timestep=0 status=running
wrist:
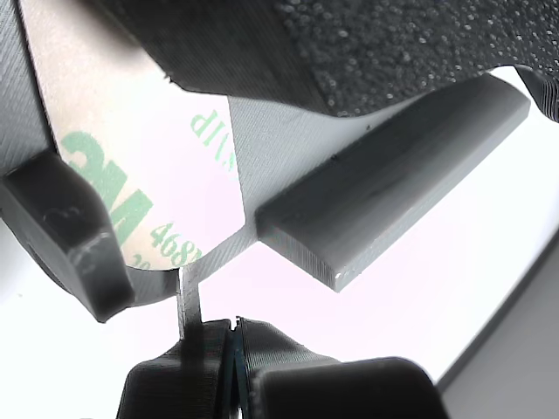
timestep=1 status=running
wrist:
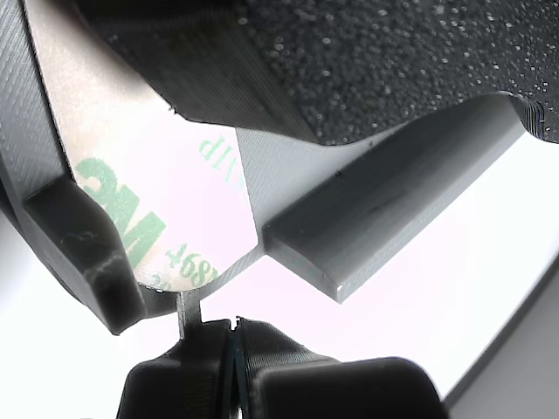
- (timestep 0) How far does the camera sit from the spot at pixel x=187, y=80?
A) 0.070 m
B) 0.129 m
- A)
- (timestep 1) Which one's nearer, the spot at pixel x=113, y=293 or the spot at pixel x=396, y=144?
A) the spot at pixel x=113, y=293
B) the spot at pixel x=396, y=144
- A)
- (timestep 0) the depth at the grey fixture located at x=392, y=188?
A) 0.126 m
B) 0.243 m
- A)
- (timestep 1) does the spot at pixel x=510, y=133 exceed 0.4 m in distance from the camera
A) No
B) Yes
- A)
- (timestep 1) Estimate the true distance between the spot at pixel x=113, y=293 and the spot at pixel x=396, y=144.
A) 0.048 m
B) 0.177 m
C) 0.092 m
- C)
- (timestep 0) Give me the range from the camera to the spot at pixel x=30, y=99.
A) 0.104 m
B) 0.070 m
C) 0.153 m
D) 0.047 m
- B)
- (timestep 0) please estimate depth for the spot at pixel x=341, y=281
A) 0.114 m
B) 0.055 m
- A)
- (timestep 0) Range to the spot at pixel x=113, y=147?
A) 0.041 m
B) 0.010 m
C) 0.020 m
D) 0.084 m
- D)
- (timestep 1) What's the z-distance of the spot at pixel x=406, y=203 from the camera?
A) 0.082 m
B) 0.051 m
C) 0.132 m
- C)
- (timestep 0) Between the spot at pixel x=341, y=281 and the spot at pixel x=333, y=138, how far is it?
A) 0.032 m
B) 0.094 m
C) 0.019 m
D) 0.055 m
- A)
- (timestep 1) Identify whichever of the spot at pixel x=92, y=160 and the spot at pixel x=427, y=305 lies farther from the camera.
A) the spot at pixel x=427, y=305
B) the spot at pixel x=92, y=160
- A)
